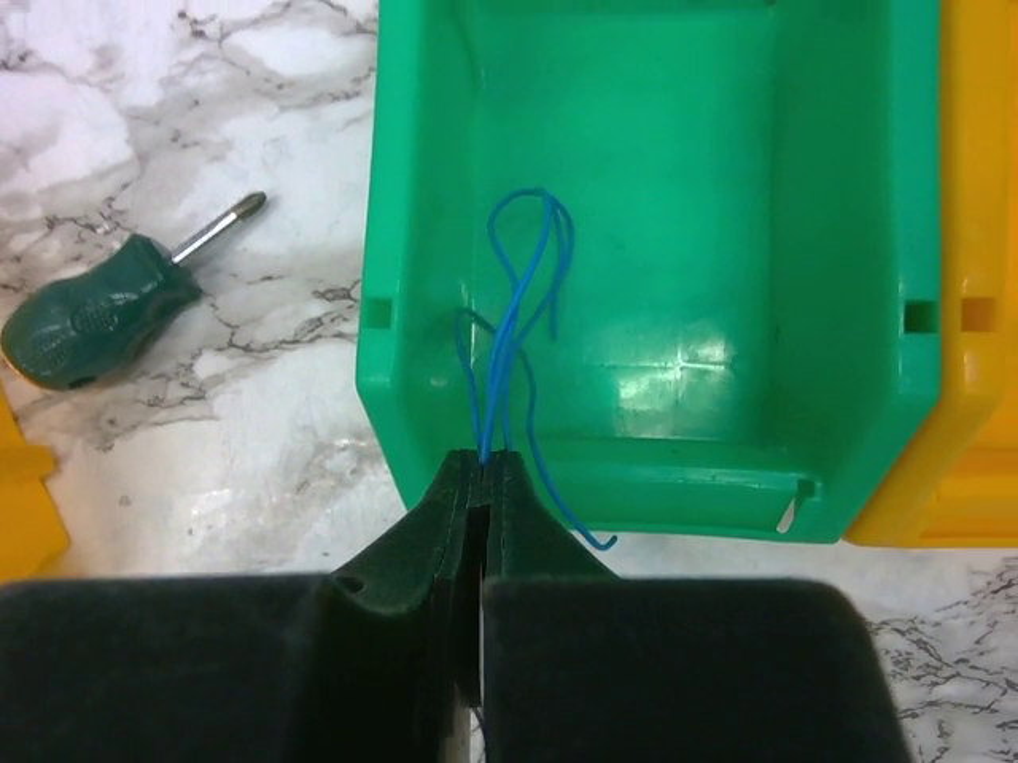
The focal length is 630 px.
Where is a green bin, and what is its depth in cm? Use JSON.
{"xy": [635, 503], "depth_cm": 16.7}
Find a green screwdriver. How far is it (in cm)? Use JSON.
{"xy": [96, 328], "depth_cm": 20.1}
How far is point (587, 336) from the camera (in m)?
0.207
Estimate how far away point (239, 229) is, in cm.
22.5
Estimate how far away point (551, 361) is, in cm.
20.8
